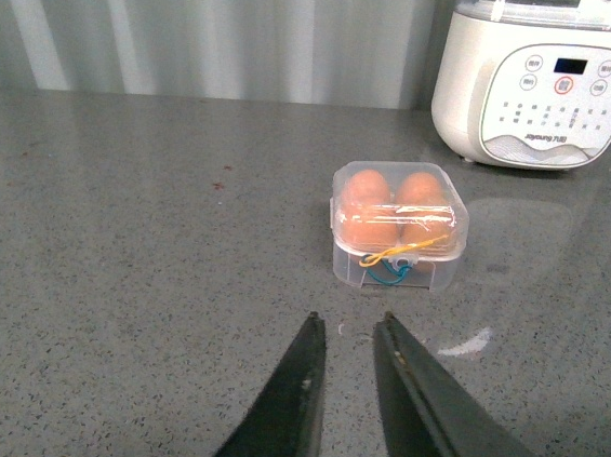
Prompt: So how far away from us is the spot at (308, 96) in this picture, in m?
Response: 0.759 meters

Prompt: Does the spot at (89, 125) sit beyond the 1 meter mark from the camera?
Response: no

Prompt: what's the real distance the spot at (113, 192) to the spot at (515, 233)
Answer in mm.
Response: 404 millimeters

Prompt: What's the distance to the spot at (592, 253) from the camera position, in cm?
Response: 38.9 centimeters

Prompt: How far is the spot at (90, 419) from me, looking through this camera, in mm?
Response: 228 millimeters

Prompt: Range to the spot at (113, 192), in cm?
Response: 44.5 centimeters

